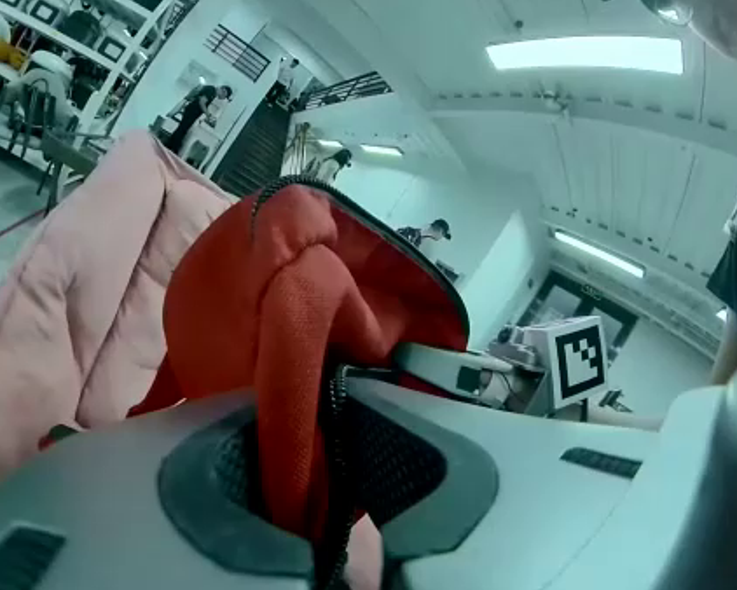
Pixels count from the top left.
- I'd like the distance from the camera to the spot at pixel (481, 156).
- I'd say 3.45 meters.
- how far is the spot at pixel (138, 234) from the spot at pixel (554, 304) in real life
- Just about 5.89 meters.
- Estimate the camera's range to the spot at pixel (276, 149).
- 4.41 meters or so.
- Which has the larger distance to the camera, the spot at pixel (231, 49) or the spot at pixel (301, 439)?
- The spot at pixel (231, 49) is farther.
